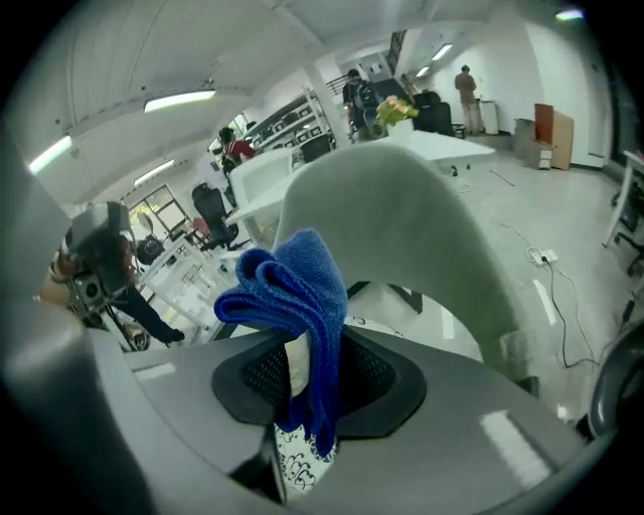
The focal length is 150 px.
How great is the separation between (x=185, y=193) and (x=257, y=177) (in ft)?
20.336

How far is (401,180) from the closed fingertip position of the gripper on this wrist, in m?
0.199

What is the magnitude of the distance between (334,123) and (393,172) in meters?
3.407

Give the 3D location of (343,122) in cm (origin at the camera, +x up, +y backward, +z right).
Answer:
(261.8, -250.3, 42.6)

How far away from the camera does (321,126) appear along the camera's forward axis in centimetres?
225.0

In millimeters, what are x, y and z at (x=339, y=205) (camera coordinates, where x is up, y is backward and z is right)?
(78, -249, 29)

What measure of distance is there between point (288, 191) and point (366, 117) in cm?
226.4

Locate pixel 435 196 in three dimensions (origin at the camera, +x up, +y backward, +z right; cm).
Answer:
(6.9, -15.9, 14.2)

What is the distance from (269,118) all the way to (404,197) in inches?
143.81

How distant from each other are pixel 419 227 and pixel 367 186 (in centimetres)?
9.6

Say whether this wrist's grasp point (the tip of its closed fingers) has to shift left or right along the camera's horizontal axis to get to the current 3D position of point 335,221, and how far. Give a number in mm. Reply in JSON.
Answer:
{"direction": "right", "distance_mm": 30}

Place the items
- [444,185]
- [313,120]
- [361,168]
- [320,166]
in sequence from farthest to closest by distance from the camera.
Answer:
[313,120], [320,166], [361,168], [444,185]

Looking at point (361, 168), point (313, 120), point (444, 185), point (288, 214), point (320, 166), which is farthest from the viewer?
point (313, 120)

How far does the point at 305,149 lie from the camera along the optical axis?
209.8 centimetres

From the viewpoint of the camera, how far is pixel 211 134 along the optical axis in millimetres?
3215

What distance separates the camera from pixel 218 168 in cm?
533.6

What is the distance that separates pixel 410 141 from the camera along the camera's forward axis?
356mm

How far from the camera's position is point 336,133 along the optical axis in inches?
103.22

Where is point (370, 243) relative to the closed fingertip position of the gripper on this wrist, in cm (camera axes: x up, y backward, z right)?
(6.6, -15.3, 9.2)

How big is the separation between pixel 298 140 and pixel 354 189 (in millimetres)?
3354

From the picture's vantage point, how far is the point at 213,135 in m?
3.301

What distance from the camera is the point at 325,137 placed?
190.0cm

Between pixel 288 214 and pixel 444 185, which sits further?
pixel 288 214

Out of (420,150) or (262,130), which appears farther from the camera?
(262,130)

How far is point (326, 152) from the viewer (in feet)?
6.583

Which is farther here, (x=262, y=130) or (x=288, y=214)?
(x=262, y=130)
